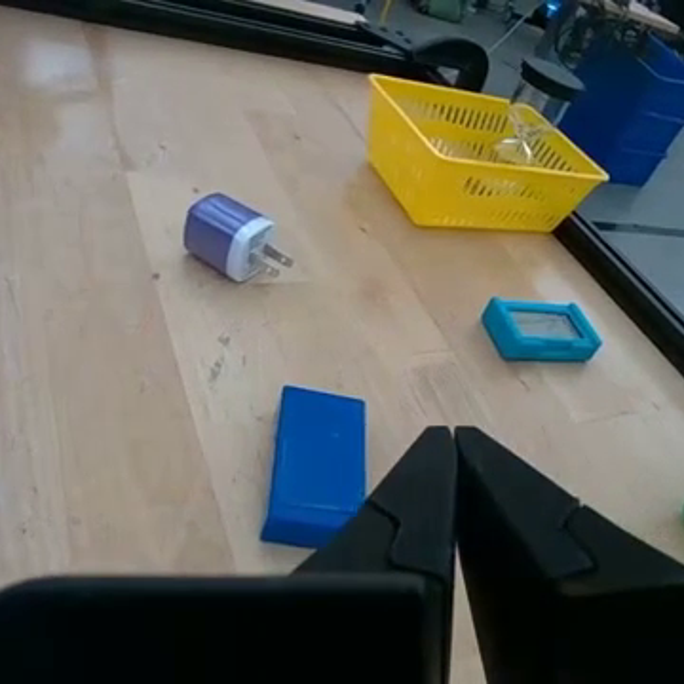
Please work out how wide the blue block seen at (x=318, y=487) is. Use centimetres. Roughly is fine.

3

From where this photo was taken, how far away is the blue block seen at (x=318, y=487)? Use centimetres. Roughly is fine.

22

